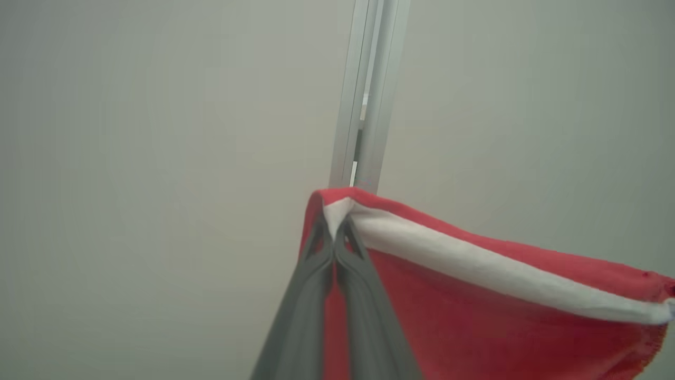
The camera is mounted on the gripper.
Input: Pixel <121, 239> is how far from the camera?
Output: about 30.5cm
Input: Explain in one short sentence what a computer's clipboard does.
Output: It temporarily stores copied or cut data so it can be pasted elsewhere.
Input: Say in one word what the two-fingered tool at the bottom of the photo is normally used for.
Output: Gripping
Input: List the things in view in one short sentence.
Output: A gripper, a red and white cloth, pale metal rails and plain pale panels are in view.
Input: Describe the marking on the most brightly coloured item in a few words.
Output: a white stripe
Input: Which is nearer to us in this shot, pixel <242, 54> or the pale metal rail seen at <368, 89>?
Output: pixel <242, 54>
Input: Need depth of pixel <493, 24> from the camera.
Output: about 35.0cm
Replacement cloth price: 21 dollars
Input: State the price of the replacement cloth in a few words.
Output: 21 dollars
